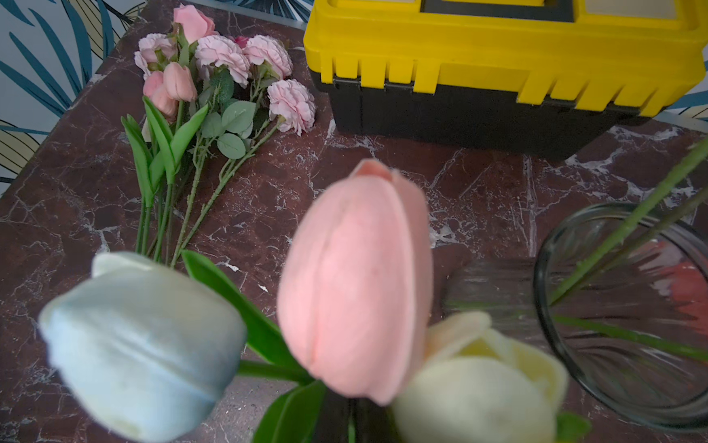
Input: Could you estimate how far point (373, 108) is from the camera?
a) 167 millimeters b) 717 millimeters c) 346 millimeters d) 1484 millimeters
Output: c
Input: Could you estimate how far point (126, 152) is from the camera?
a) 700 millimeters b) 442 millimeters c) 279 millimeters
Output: b
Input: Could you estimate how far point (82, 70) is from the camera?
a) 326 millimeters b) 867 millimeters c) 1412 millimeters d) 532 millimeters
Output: d
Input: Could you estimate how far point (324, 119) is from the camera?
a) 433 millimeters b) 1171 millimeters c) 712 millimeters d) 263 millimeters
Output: a
